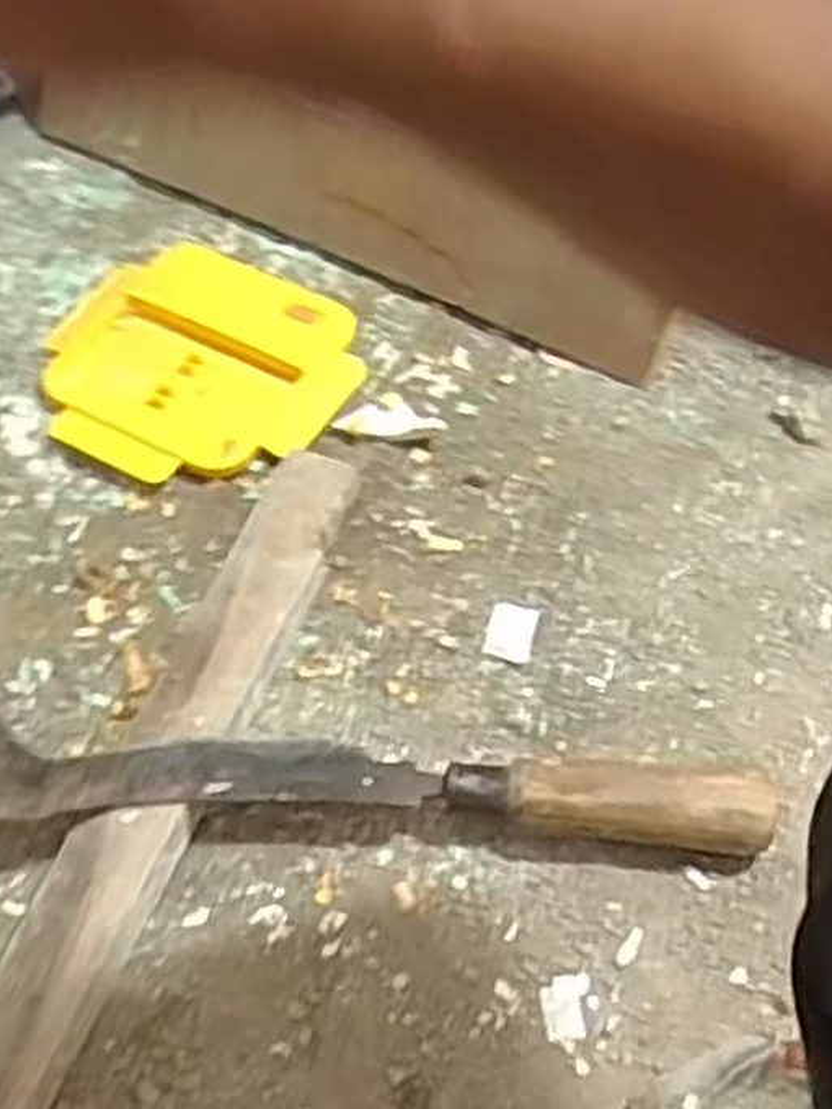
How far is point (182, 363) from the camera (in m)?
0.81
